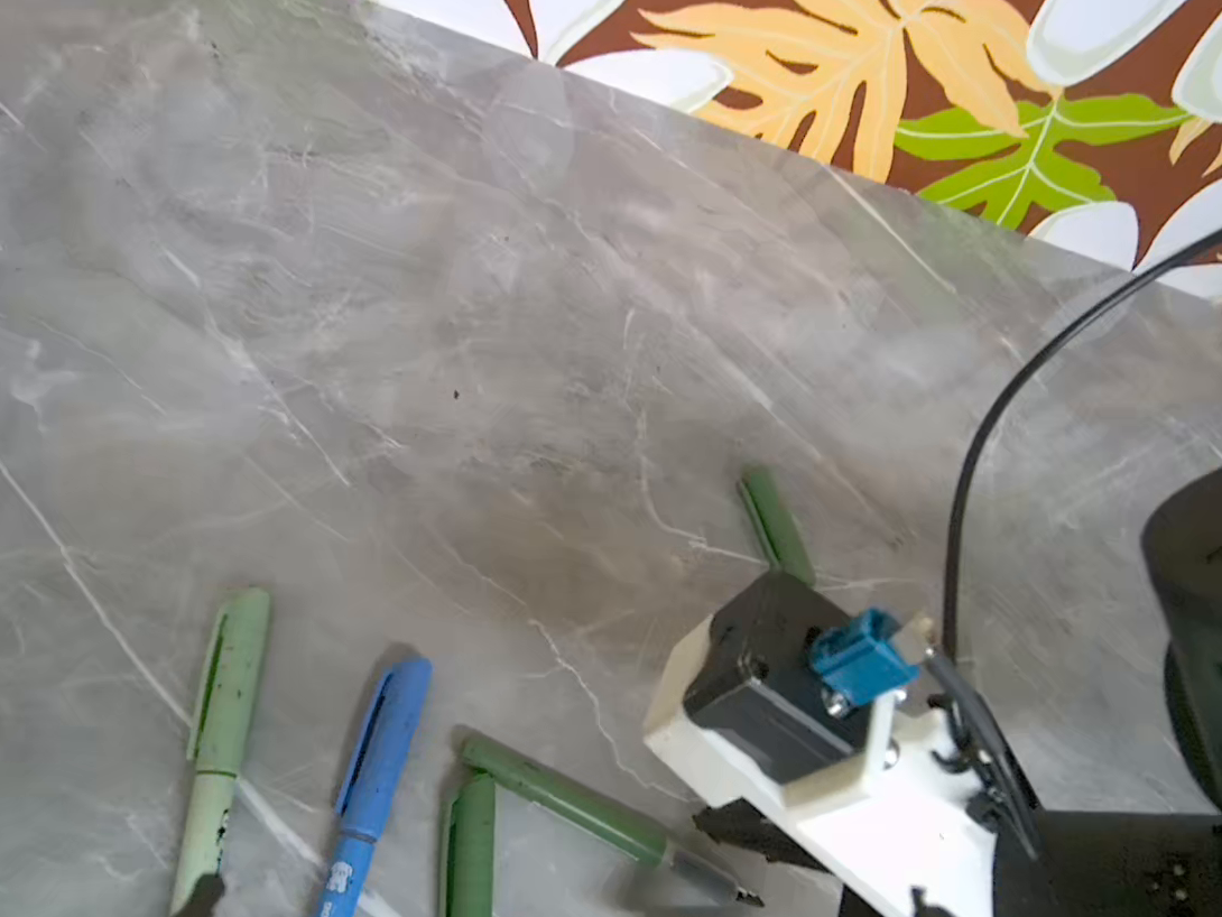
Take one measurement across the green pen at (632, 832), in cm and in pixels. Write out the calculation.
Real size ≈ 12.7 cm
Edge pixels: (464, 739), (761, 904)
Size in pixels = sqrt((761 - 464)^2 + (904 - 739)^2) = 340 px
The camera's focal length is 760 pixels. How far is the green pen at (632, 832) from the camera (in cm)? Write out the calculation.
Depth = focal length * real size / size in pixels = 760 * 12.7 / 340 = 28.4 cm
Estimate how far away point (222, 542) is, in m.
0.275
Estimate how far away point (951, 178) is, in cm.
53.6
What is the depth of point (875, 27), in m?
0.451
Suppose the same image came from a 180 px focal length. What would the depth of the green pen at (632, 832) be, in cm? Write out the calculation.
Depth = focal length * real size / size in pixels = 180 * 12.7 / 340 = 6.7 cm
